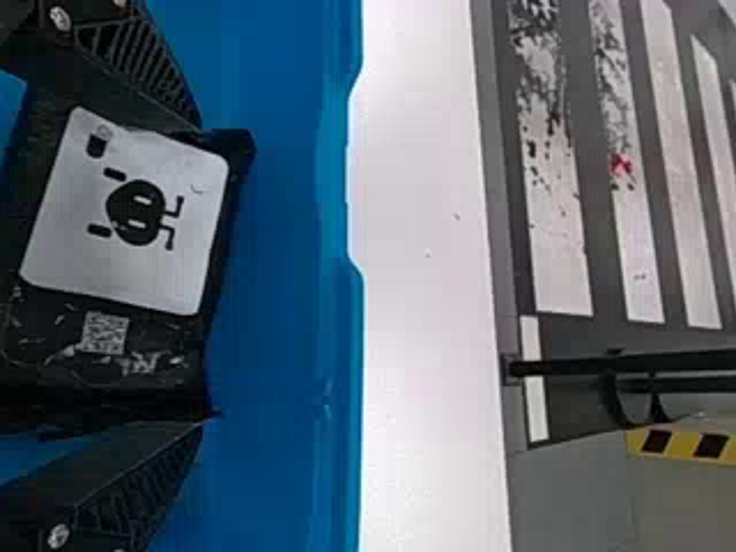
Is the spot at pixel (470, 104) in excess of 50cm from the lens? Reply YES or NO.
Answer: NO
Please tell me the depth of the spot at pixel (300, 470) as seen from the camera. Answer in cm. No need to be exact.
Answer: about 17cm
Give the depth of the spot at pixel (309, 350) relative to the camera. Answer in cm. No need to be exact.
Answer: about 18cm
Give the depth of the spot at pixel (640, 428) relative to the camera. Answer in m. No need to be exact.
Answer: about 1.98m
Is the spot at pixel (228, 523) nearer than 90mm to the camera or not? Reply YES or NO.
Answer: NO
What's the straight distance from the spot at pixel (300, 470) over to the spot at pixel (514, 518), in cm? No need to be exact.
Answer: about 153cm
